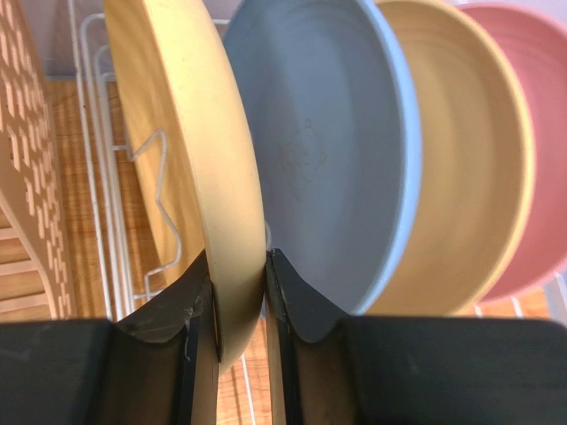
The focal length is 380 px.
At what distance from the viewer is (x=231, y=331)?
0.360 feet

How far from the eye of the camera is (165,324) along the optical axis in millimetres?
74

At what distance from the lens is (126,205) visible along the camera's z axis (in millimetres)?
273

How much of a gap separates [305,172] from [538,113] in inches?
5.78

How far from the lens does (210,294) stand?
9.9 cm

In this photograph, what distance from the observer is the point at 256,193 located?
0.350 ft

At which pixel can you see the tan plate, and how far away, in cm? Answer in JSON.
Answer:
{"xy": [473, 176], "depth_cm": 20.2}

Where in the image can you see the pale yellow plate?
(181, 133)

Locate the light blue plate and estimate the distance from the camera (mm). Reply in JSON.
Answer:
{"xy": [323, 150], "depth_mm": 193}

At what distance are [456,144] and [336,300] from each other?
4.18 inches

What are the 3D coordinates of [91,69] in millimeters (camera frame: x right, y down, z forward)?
(-144, -107, 270)

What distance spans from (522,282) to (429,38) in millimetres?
148

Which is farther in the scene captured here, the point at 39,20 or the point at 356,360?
the point at 39,20

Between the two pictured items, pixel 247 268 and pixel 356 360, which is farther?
pixel 247 268

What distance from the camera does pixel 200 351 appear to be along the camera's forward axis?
78 millimetres

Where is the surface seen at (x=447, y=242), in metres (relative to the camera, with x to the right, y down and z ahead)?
(0.089, 0.017, 0.218)

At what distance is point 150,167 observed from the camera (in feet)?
0.78

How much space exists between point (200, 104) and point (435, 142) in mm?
167

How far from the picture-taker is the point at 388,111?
0.471 ft

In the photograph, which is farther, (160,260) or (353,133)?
(160,260)
